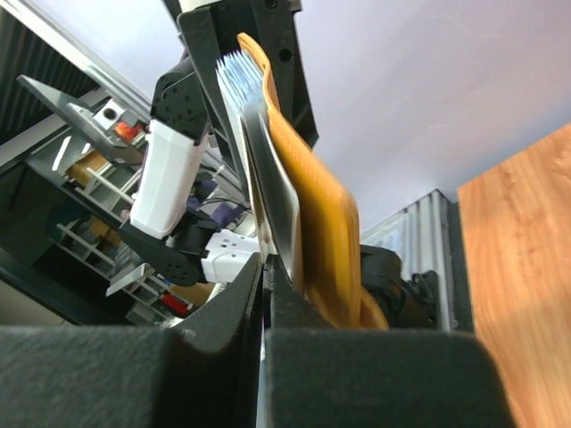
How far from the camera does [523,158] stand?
1.989 ft

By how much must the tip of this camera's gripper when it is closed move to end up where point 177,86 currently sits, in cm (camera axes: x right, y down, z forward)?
(-9.1, -13.5, 19.8)

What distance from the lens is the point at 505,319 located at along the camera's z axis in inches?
17.54

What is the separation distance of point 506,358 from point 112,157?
667mm

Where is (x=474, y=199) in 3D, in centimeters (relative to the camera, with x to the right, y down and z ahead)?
(31.3, -2.5, 63.7)

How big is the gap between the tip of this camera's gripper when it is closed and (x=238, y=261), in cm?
35.3

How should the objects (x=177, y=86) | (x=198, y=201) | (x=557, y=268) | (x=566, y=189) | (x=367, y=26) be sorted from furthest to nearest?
(x=198, y=201), (x=367, y=26), (x=566, y=189), (x=557, y=268), (x=177, y=86)

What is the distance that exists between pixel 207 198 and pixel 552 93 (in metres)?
0.656

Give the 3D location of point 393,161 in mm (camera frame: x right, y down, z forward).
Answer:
(204, -99, 728)

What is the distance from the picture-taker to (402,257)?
0.684m

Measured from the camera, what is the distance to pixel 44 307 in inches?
147.51

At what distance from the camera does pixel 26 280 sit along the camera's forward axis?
370.5 cm

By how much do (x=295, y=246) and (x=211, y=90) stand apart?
0.150 meters

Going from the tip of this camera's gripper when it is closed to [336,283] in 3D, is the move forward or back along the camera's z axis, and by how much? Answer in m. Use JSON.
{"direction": "back", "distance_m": 0.036}

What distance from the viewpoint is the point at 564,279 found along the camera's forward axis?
42.2 centimetres

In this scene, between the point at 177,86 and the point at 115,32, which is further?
the point at 115,32

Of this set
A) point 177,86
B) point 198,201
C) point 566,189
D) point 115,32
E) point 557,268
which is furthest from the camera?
point 198,201

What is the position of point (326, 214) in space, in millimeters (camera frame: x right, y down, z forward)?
(12, 0, 110)

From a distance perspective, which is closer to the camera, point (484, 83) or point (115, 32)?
point (484, 83)

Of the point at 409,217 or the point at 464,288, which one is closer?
the point at 464,288

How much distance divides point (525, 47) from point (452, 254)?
0.323 meters

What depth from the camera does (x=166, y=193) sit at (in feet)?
1.466

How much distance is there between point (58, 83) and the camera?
4.166 metres

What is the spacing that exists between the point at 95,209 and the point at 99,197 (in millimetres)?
150

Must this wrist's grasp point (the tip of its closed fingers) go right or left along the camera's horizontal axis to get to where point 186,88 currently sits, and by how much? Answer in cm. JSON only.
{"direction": "left", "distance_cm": 8.4}

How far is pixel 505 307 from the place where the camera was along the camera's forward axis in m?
0.456

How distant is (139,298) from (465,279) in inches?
177.91
